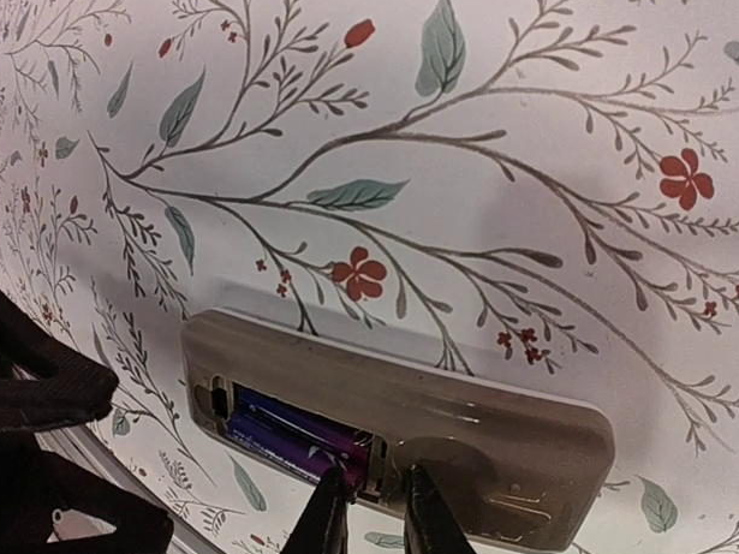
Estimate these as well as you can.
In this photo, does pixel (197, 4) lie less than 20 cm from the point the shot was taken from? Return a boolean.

true

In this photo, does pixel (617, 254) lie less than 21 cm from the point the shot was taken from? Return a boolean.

true

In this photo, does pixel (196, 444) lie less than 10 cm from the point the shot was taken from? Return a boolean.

false

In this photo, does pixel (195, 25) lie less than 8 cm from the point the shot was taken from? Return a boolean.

false

